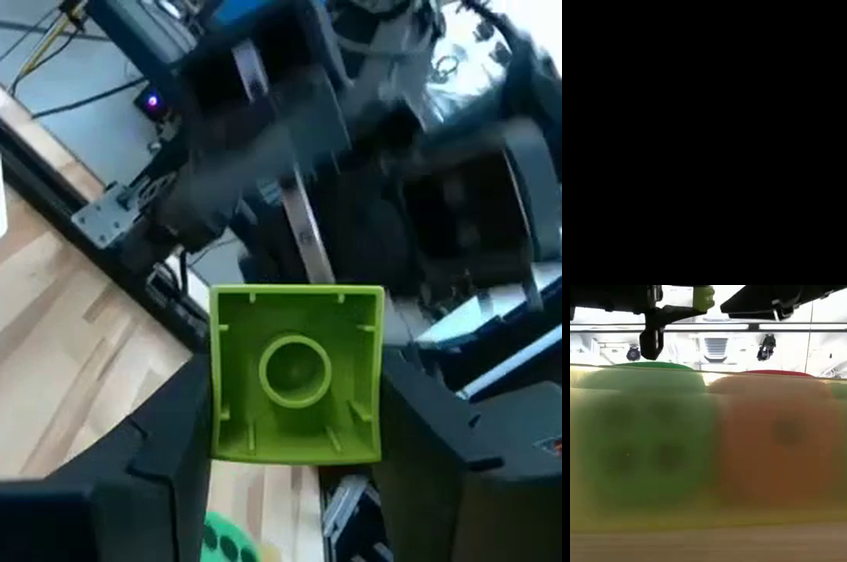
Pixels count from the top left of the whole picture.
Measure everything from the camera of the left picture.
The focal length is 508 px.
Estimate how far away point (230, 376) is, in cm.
9.5
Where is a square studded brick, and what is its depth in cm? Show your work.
Pixel: (297, 375)
Endpoints: (296, 284), (296, 464)
Size in pixels = 464 - 284 = 180 px
Physical size ≈ 3.2 cm
Depth = focal length · physical size / size in pixels = 508 · 3.2 / 180 = 9.0 cm
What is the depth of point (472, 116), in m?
0.229
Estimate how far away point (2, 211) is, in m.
0.379
